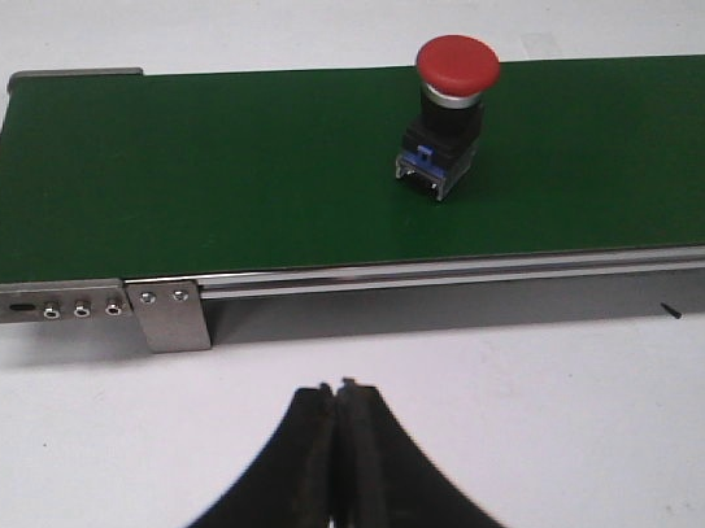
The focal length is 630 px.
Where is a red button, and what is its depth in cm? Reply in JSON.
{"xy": [456, 64], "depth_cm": 28.6}
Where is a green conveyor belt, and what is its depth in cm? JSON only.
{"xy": [130, 175], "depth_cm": 34.3}
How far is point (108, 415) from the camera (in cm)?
34.1
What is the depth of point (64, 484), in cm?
32.0
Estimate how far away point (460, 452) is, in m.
0.338
